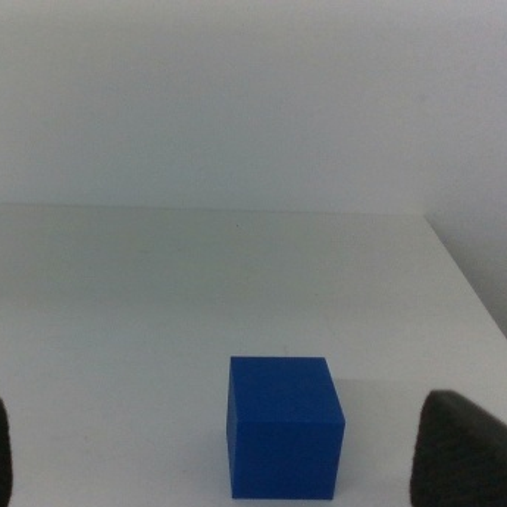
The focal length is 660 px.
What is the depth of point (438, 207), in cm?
63.5
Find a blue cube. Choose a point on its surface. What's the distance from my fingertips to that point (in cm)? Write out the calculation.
Where the fingertips would meet: at (209, 447), depth ≈ 11.9 cm
Blue cube: at (284, 426), depth ≈ 30.3 cm
Forward = object depth − fingertip depth = 30.3 − 11.9 = 18.4 cm
Right of the fingertips ≈ 4.6 cm
Down from the fingertips ≈ 4.0 cm
Total distance = √(forward² + right² + down²) = √(18.4² + 4.6² + 4.0²) = 19.4 cm
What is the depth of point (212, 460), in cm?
35.1
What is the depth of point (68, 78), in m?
0.592
